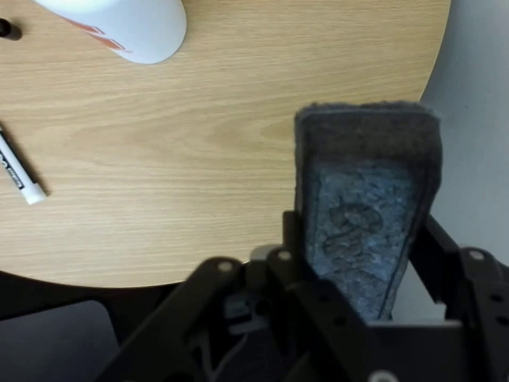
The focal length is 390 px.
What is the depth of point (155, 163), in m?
0.445
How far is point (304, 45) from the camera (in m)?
0.447
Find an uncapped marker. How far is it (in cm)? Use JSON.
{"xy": [8, 156], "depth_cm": 41.2}
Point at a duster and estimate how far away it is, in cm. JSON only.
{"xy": [365, 211], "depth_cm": 13.1}
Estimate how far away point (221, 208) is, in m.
0.462
